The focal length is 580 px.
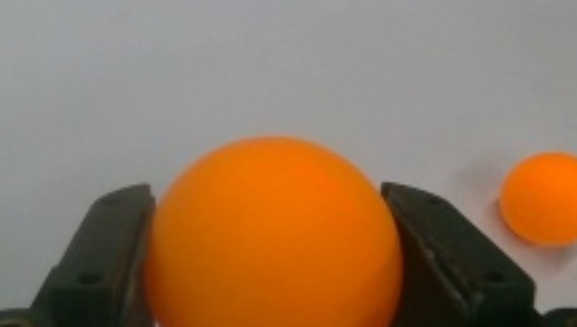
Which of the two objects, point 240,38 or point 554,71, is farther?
point 554,71

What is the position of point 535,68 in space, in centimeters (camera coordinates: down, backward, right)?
(-5.4, -35.7, 13.9)

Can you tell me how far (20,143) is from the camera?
0.764ft

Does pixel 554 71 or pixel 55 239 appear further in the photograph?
pixel 554 71

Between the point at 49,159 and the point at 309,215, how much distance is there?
0.628 feet

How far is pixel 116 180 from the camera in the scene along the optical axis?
9.26 inches

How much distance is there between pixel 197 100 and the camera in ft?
0.90

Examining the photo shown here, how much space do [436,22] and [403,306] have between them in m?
0.30

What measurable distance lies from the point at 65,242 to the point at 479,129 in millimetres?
211

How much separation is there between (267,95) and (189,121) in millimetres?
44

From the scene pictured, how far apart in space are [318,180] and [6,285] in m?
0.17

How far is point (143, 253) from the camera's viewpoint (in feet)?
0.28

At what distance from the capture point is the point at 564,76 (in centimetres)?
36.0

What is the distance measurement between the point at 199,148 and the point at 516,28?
8.82 inches

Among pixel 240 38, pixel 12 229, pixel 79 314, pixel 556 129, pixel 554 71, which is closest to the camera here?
pixel 79 314

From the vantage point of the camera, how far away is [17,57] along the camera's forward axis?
260mm

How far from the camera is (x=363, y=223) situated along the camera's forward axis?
0.244 ft

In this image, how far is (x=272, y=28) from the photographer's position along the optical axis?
319 mm

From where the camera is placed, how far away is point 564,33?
0.39 metres

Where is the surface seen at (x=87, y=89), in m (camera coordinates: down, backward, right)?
(-0.034, -0.260, -0.093)

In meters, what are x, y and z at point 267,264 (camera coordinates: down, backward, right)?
(0.012, -0.068, -0.003)

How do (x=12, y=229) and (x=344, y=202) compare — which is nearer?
(x=344, y=202)

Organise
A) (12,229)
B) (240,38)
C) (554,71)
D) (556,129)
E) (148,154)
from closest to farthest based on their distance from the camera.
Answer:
(12,229) < (148,154) < (240,38) < (556,129) < (554,71)
